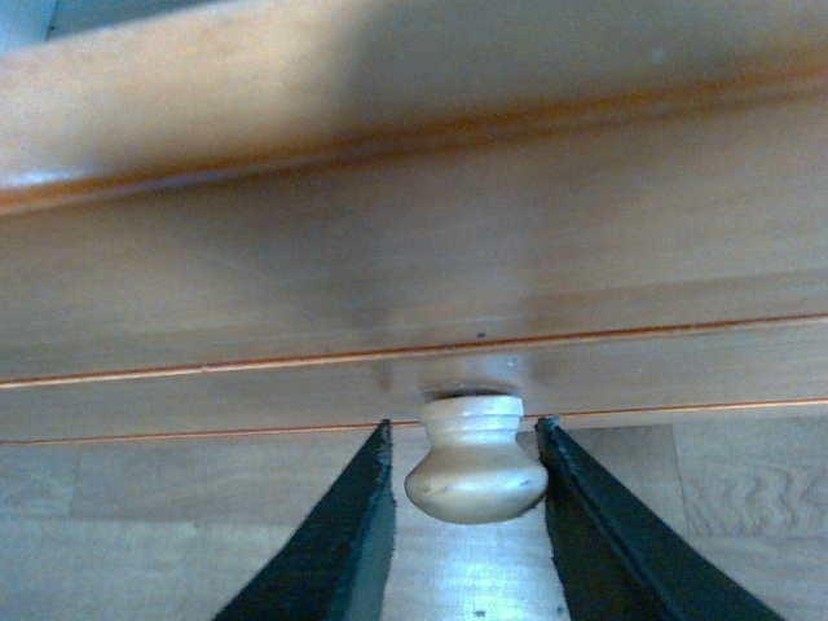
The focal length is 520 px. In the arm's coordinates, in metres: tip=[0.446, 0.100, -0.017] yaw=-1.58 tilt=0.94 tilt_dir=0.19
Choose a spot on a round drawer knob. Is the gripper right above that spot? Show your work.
Round drawer knob: pixel (474, 462)
Spot straight below the gripper: (455, 432)
Offset right in the image ≈ 0.005 m
Offset up in the image ≈ -0.007 m
Image right, in the arm's axes = (cos(yaw), sin(yaw)) = (cos(-1.58), sin(-1.58)) = (-0.009, -1.000)
Image up, in the arm's axes = (-sin(yaw), cos(yaw)) = (1.000, -0.009)
Move = offset right * image right + offset up * image up = 0.005 * (-0.009, -1.000) + (-0.007) * (1.000, -0.009) = (-0.007, -0.005) m
Goal = tip + move = (0.446, 0.100) + (-0.007, -0.005) = (0.439, 0.095) m
Length of the move = sqrt((-0.007)^2 + (-0.005)^2) = 0.009 m
Lined up (within 0.02 m)? 0.009 < 0.02, so yes
